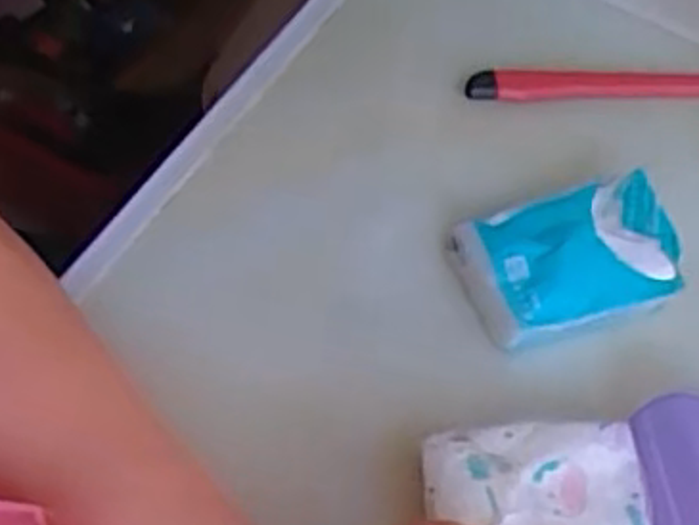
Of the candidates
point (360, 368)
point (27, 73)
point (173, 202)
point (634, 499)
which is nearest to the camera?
point (634, 499)

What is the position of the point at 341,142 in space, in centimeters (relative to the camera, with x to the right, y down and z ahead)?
(-0.3, -5.2, 48.7)

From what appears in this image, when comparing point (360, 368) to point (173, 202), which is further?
point (173, 202)

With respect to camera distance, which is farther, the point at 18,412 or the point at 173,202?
the point at 173,202

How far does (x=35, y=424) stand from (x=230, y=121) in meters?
0.188

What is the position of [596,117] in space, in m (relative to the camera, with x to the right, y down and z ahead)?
(0.109, -0.064, 0.489)

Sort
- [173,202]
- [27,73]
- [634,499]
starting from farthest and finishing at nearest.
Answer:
1. [27,73]
2. [173,202]
3. [634,499]

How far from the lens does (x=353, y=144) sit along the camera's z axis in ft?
1.597

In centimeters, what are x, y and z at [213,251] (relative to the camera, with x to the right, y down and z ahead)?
(-5.4, -0.4, 44.6)

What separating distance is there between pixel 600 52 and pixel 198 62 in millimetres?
854

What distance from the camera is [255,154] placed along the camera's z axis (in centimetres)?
47.9

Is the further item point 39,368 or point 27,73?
point 27,73

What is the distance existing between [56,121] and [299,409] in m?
1.035

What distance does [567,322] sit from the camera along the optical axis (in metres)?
0.417

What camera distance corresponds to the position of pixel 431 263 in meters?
0.442

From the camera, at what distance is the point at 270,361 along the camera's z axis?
419mm

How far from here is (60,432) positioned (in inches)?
13.40

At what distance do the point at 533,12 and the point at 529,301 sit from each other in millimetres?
193

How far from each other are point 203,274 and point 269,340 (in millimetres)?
39

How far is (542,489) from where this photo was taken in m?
0.374

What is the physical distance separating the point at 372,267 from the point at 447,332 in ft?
0.134

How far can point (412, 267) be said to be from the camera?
0.443 metres

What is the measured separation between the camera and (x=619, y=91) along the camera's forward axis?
50.0cm
